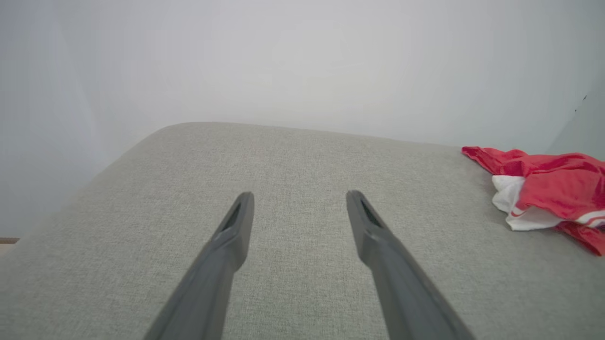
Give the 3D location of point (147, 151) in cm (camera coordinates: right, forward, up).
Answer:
(-25.5, 38.6, 2.0)

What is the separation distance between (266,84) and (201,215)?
1.348 feet

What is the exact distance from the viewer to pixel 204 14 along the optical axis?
501 millimetres

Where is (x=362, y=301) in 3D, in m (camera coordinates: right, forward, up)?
(0.053, 0.197, -0.118)

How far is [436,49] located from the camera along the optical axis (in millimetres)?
527

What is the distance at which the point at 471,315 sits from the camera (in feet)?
0.630

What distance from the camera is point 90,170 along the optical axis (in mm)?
704

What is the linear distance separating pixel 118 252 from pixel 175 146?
214 millimetres

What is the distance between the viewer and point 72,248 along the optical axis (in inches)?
8.91

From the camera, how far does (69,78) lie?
57.4 centimetres

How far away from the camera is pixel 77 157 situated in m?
0.662

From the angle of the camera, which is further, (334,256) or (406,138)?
(406,138)

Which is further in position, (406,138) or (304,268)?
(406,138)

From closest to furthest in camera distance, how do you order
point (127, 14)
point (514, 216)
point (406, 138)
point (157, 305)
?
point (157, 305) < point (514, 216) < point (127, 14) < point (406, 138)

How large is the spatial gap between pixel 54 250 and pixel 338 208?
0.301 meters

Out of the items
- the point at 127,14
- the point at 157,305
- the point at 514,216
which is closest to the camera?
the point at 157,305

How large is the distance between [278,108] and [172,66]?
10.86 inches

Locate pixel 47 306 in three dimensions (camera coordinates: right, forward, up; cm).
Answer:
(-21.1, 18.1, -12.0)

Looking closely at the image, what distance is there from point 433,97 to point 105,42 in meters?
0.813

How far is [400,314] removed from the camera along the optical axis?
0.059 m

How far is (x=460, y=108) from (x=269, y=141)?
1.708ft

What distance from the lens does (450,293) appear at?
205 mm
